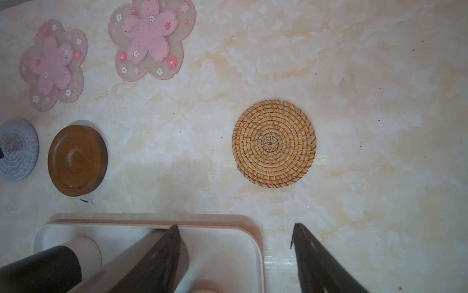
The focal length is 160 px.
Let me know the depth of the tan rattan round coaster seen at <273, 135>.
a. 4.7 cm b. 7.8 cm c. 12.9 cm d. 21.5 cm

d

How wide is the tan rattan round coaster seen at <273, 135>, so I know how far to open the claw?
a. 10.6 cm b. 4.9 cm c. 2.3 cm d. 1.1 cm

a

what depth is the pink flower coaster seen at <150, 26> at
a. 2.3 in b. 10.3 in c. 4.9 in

b

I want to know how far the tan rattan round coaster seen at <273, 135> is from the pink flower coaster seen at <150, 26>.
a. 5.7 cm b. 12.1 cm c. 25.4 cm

c

